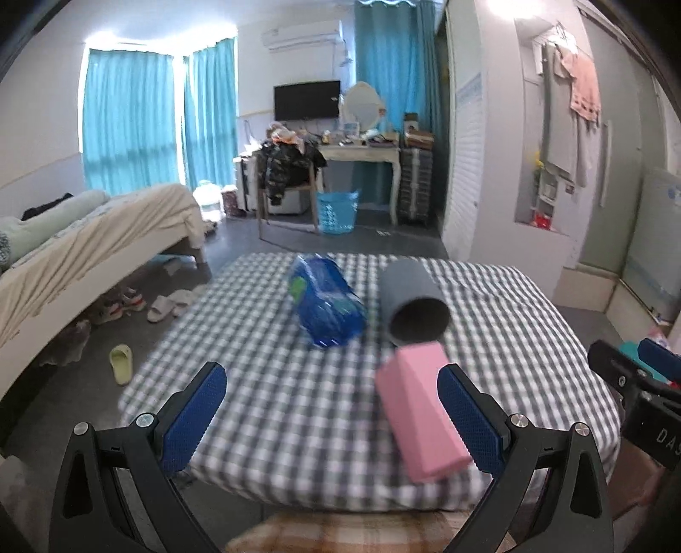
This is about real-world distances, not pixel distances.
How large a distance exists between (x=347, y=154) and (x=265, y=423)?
225.4 centimetres

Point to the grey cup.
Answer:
(410, 305)

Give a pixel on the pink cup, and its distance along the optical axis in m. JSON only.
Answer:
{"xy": [419, 414], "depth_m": 0.152}

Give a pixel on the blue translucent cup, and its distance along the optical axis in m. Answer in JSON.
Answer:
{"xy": [325, 303], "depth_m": 0.247}

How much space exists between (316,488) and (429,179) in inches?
89.36

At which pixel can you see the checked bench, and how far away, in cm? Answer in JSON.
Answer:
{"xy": [263, 409], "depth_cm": 20.9}

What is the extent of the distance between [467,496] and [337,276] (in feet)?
0.815

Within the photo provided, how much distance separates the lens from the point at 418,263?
12.24 inches

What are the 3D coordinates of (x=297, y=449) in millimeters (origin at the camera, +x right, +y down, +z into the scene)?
(-27, 123, 176)

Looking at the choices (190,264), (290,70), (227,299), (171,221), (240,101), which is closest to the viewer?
(227,299)

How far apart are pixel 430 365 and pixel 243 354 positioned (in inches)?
7.50

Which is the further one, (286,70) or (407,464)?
(286,70)

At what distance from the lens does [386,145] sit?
6.348 feet

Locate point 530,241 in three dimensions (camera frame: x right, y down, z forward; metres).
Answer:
(0.972, -0.245, 0.989)

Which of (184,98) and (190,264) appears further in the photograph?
(184,98)

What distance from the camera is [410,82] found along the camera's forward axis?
1822mm

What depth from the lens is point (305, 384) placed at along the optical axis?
0.234 meters

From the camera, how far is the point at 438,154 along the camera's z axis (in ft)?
6.480

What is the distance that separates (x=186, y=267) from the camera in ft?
5.284

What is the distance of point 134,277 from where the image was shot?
1.477 m

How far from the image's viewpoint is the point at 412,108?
1.962m
